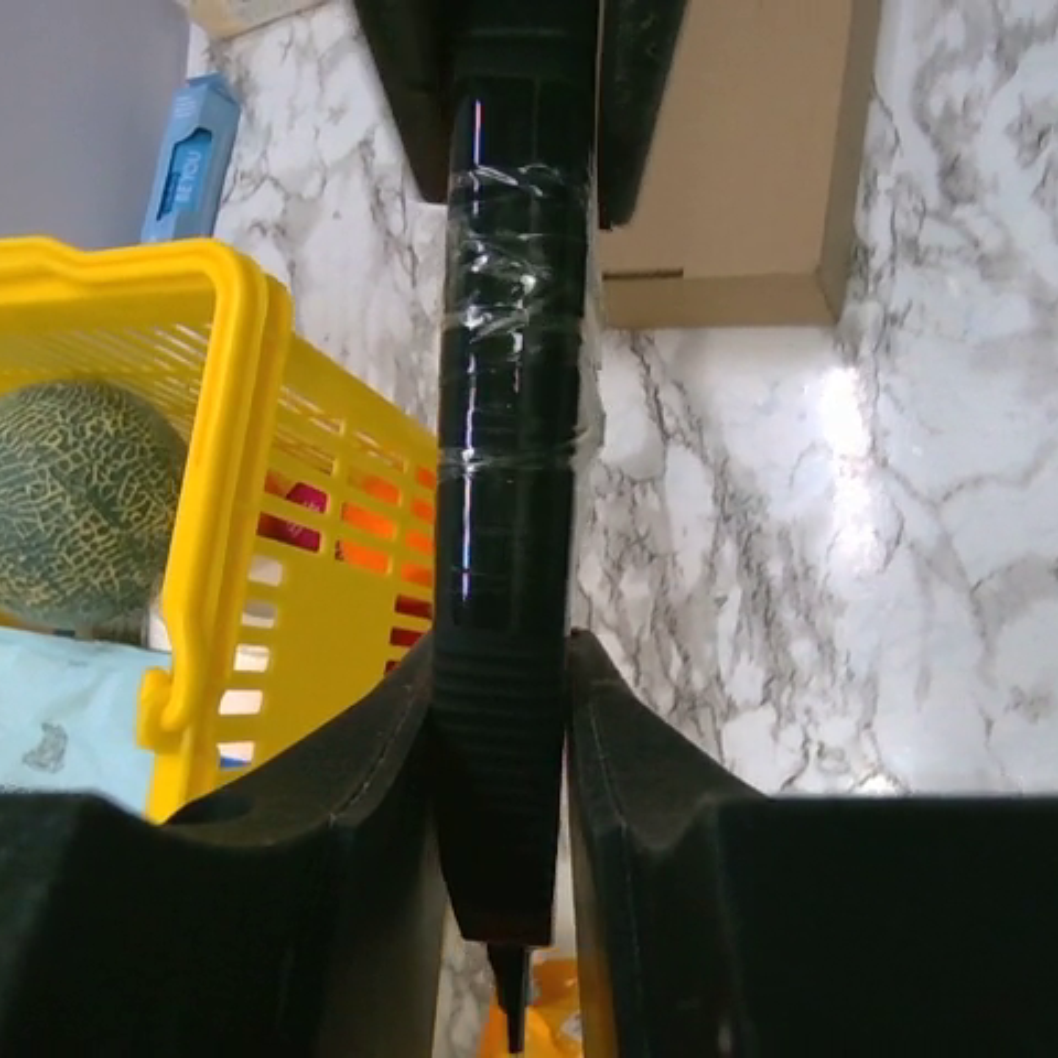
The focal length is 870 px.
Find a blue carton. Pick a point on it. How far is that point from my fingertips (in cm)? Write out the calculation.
Where the fingertips would meet: pixel (511, 648), depth ≈ 14.9 cm
Blue carton: pixel (201, 131), depth ≈ 63.1 cm
Forward = object depth - fingertip depth = 63.1 - 14.9 = 48.2 cm
Right of the fingertips ≈ -24.9 cm
Down from the fingertips ≈ -32.0 cm
Straight-line distance = √(forward² + right² + down²) = √(48.2² + (-24.9)² + (-32.0)²) = 63.0 cm
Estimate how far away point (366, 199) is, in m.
0.577
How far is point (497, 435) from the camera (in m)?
0.101
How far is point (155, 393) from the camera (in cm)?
42.8
